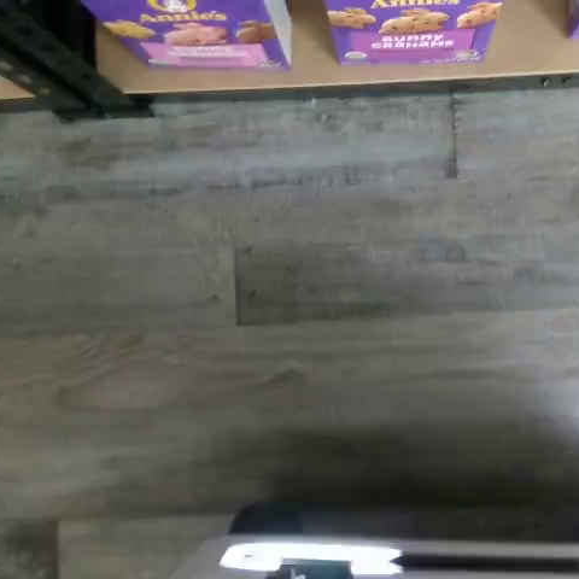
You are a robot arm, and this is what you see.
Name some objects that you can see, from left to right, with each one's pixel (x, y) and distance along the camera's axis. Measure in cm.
- purple snack box: [216, 34], 60.3 cm
- purple snack box: [364, 31], 61.5 cm

